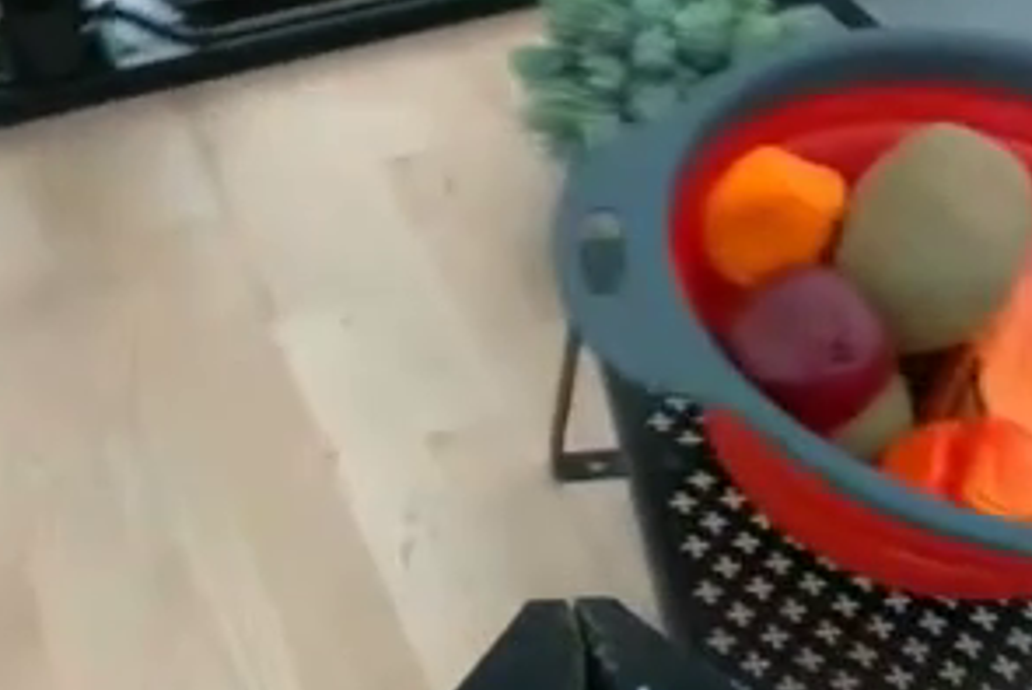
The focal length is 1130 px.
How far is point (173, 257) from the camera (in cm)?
60.9
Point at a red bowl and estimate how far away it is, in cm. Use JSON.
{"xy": [610, 288], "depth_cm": 29.6}
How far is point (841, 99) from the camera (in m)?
0.36
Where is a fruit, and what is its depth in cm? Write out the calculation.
Location: (939, 229)
Opposite edges: (869, 166), (1005, 302)
Size in pixels = √((1005 - 869)² + (302 - 166)²) = 192 px
True size ≈ 5.3 cm
Distance = focal length × true size / size in pixels = 1130 × 5.3 / 192 = 31.2 cm
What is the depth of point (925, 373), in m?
0.32
